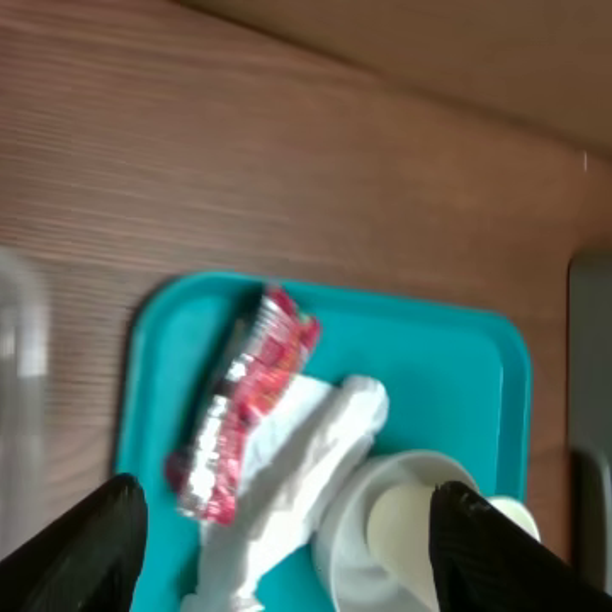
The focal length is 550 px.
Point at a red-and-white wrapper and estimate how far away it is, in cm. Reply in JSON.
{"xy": [283, 337], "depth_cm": 31.5}
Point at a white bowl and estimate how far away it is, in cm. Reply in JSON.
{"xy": [362, 587], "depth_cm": 35.8}
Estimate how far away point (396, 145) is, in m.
0.40
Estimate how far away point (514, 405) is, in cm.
42.1
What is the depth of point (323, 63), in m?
0.37
